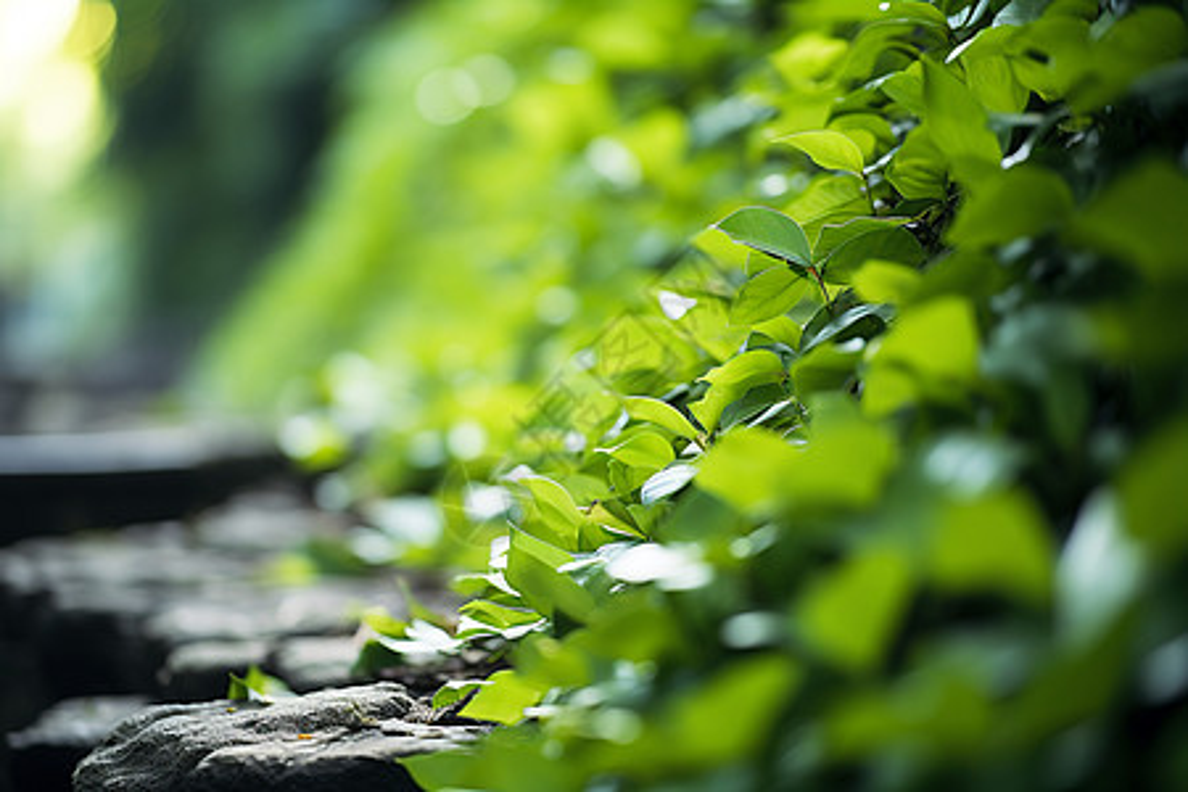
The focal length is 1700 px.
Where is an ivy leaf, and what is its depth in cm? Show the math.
Position in the image: (1012, 207)
Opposite edges: (949, 233), (1067, 186)
Span in the image = sqrt((1067 - 949)^2 + (233 - 186)^2) = 127 px
True span ≈ 4.8 cm
Distance from the camera = focal length * true span / span in the image = 1700 * 4.8 / 127 = 64.3 cm
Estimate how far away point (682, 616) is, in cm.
64.6
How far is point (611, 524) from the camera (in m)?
0.838
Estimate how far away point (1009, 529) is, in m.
0.529
